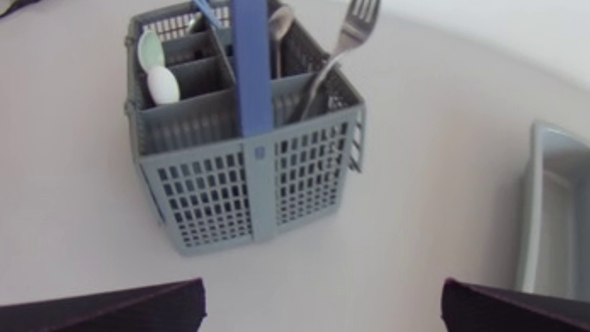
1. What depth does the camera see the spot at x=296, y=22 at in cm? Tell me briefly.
Around 32.2 cm.
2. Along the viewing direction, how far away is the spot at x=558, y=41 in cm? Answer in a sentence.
The depth is 49.9 cm.
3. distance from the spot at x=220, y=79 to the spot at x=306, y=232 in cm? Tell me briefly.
approx 14.3 cm
